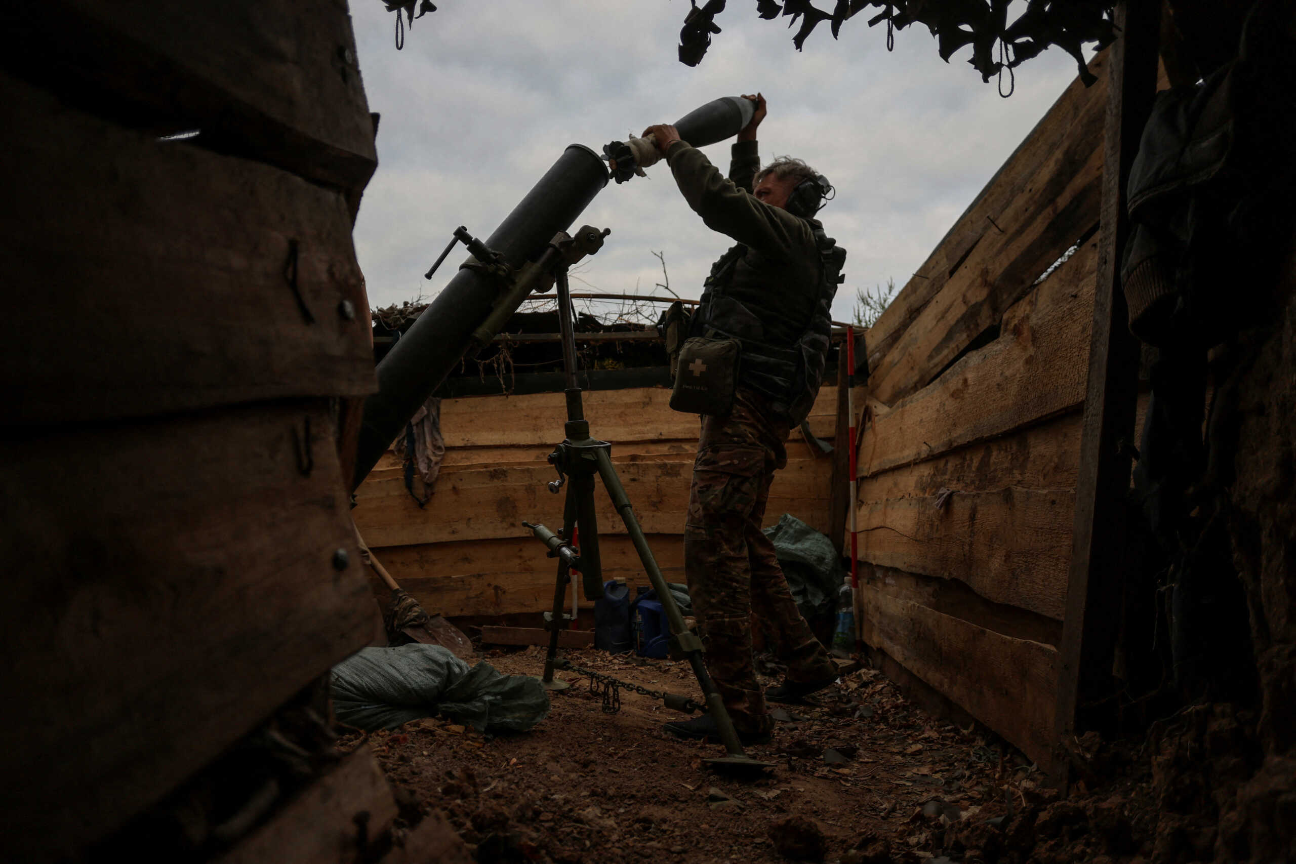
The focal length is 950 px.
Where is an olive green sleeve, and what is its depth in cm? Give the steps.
Pixel: (735, 206)
Opposite edges: (666, 157), (797, 249)
Apparent size = sqrt((797 - 666)^2 + (249 - 157)^2) = 160 px
True size: about 46.2 cm
Depth = focal length * true size / apparent size = 950 * 46.2 / 160 = 274.3 cm
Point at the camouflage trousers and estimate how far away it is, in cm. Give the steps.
Pixel: (741, 560)
Opposite edges: (739, 392), (757, 731)
Apparent size = sqrt((757 - 739)^2 + (731 - 392)^2) = 339 px
True size: about 98.1 cm
Depth = focal length * true size / apparent size = 950 * 98.1 / 339 = 274.9 cm
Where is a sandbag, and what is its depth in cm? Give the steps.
Pixel: (432, 689)
Opposite edges: (333, 682), (549, 702)
Apparent size = sqrt((549 - 333)^2 + (702 - 682)^2) = 217 px
True size: about 54.2 cm
Depth = focal length * true size / apparent size = 950 * 54.2 / 217 = 237.3 cm
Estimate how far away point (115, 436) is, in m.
1.038
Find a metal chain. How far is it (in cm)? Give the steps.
Pixel: (616, 688)
Opposite edges: (554, 665), (705, 710)
Apparent size = sqrt((705 - 554)^2 + (710 - 665)^2) = 158 px
True size: about 48.8 cm
Depth = focal length * true size / apparent size = 950 * 48.8 / 158 = 293.4 cm
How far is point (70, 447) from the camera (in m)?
1.006
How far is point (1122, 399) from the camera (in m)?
1.837
